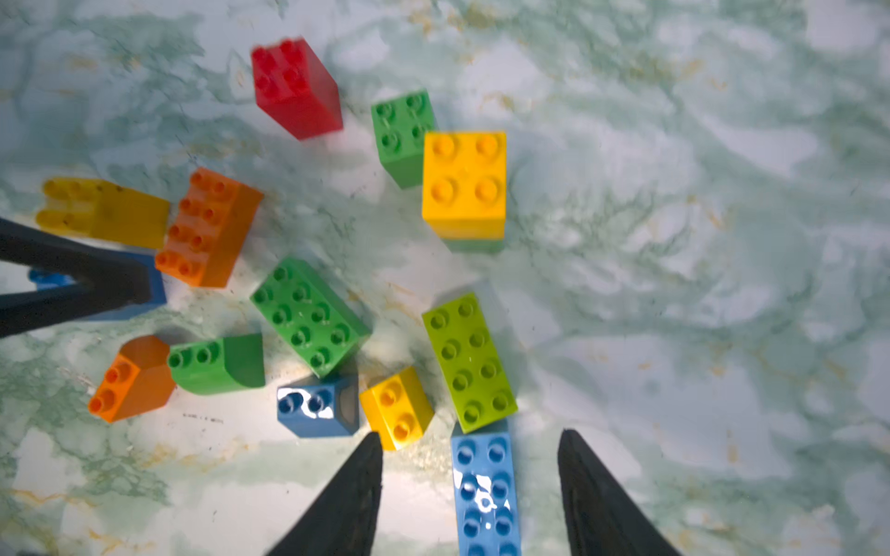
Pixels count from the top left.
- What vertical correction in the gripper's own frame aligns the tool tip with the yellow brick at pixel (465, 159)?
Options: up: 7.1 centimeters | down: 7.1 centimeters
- up: 7.1 centimeters
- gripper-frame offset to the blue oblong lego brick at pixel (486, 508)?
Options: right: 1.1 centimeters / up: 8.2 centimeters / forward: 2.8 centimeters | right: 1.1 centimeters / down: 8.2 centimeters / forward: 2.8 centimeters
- right: 1.1 centimeters / down: 8.2 centimeters / forward: 2.8 centimeters
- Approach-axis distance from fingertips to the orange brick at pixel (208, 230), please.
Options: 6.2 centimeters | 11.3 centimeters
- 11.3 centimeters
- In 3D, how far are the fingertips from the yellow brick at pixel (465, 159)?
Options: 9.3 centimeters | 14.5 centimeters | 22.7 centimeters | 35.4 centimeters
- 9.3 centimeters
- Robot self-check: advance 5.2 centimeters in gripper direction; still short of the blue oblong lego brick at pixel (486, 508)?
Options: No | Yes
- No
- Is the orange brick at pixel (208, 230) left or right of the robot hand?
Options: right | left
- left
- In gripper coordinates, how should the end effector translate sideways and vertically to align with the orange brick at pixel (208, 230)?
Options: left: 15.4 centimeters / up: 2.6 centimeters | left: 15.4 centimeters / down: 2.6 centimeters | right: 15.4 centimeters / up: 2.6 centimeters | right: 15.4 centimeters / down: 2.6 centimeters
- left: 15.4 centimeters / up: 2.6 centimeters
